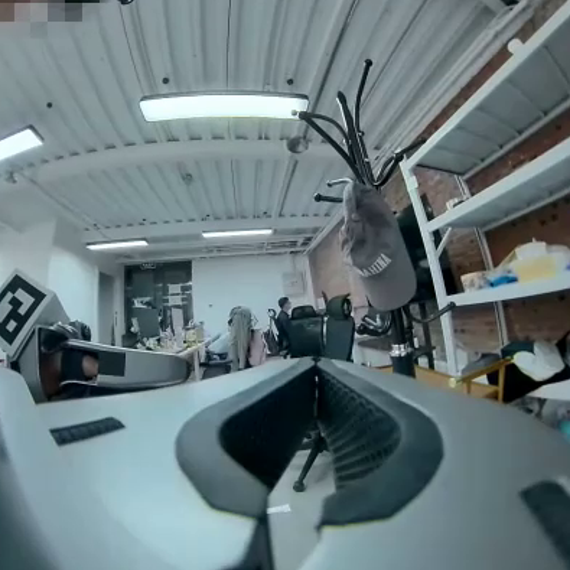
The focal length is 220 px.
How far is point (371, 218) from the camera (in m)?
0.42
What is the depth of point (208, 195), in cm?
295.5
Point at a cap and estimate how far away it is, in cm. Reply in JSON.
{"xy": [375, 253], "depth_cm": 40.1}
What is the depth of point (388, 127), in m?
2.15
